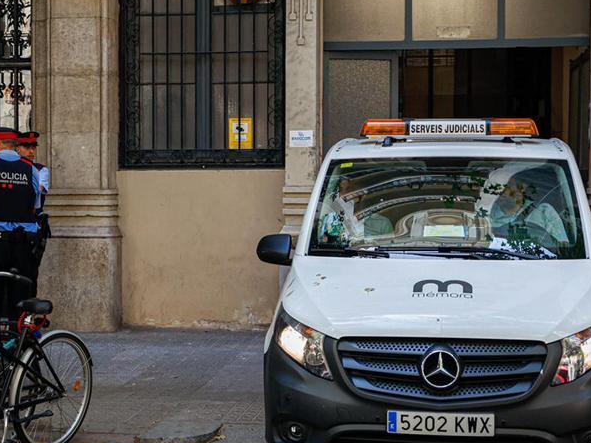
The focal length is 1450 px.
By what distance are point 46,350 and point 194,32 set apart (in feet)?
21.0

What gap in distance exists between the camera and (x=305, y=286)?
301 inches

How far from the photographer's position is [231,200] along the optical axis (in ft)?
46.6

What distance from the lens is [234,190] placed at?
14.2 meters

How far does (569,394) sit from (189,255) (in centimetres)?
767

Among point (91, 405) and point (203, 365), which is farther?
point (203, 365)

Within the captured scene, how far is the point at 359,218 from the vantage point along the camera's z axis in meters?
8.35

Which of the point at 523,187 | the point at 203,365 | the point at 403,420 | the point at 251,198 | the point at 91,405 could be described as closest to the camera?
the point at 403,420

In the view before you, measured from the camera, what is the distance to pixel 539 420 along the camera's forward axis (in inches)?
276

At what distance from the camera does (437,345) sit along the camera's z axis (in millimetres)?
7066

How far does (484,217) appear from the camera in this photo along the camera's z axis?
8.26 metres

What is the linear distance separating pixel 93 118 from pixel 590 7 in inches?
191

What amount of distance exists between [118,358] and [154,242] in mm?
2217

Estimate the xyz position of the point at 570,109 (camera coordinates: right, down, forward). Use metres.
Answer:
(2.70, -1.10, 14.51)

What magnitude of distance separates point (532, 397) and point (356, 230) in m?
1.68

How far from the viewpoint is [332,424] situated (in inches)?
280

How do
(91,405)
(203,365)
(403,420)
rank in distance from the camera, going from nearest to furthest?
1. (403,420)
2. (91,405)
3. (203,365)

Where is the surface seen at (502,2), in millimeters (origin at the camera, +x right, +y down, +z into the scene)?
(1979, -2099, 14108)

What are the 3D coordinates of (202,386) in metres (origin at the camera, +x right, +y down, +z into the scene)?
(-0.70, 1.24, 10.87)

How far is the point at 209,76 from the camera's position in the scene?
14412 mm

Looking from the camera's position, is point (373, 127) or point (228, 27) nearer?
point (373, 127)

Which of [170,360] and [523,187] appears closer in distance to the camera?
[523,187]

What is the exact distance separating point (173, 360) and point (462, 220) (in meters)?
4.67
